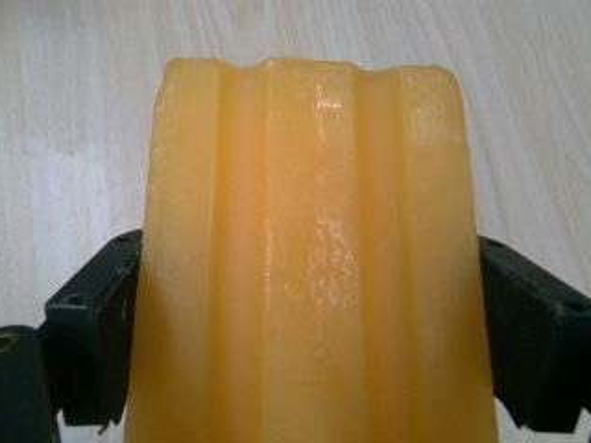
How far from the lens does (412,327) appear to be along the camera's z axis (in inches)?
3.09

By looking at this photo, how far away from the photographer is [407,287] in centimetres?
8.0

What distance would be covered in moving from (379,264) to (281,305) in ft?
0.069

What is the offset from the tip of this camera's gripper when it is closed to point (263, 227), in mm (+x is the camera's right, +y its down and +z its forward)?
(-6, -7, -33)

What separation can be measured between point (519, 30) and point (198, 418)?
304mm

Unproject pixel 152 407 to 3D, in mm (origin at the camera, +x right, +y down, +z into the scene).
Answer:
(-27, 35, 73)

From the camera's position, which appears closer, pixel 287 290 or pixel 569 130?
pixel 287 290

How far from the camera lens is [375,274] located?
8.1cm

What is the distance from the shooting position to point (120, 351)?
7.1cm

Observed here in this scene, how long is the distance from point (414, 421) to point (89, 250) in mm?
190

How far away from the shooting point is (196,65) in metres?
0.087

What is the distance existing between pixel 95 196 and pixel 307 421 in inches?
7.46

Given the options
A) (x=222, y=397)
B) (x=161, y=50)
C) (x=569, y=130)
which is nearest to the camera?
(x=222, y=397)

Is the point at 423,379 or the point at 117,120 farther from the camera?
the point at 117,120

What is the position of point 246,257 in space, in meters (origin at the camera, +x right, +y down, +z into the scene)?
(-0.010, 0.007, 0.079)

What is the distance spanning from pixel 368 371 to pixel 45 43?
0.267 meters

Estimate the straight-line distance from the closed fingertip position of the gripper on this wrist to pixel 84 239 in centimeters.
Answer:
15.0

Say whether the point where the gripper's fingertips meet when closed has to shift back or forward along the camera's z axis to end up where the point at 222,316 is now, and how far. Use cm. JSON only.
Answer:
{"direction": "back", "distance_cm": 3.6}

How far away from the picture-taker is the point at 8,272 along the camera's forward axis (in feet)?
0.659

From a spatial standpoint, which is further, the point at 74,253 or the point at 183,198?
the point at 74,253

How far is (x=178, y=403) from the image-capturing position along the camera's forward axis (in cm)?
7.3

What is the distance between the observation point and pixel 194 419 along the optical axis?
7.3cm

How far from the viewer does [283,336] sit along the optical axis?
0.076 m

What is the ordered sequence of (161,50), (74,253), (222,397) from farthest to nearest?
(161,50) → (74,253) → (222,397)

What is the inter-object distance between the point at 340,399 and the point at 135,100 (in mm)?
215

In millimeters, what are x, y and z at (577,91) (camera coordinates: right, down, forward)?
(177, -82, 268)

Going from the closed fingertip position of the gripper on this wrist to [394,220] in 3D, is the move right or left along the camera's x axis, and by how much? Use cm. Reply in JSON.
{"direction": "right", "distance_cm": 2.1}
